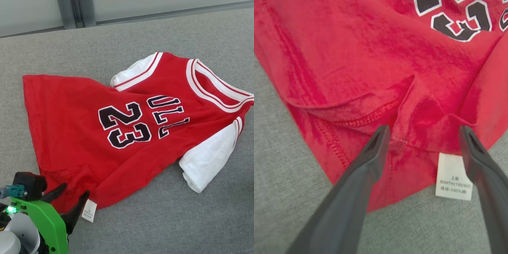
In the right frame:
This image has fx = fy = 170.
The distance from the camera to the crumpled red cloth located at (422, 119) is 5 inches.
The camera sees the white care label located at (453, 176) at a depth of 5 inches.
In camera coordinates, the point at (440, 172) has a depth of 5 inches.
Measured from the camera, the point at (334, 119) is 5 inches away.
From the viewpoint of this photo, the point at (421, 208) is 5 inches away.
Seen from the camera, the point at (272, 12) lies at a depth of 6 inches.
